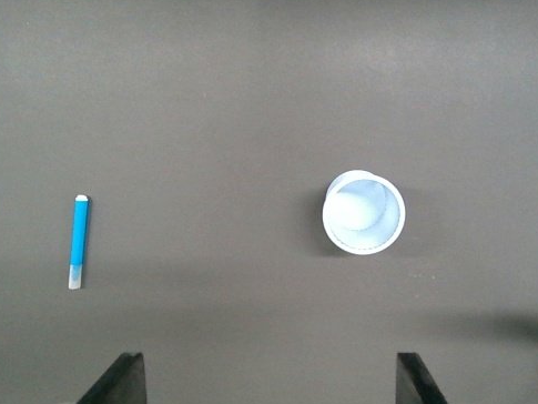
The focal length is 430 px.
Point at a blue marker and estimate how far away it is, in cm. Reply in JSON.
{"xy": [81, 201], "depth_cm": 57.3}
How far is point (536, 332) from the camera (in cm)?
59.3
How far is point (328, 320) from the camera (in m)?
0.600
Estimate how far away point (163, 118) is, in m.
0.556
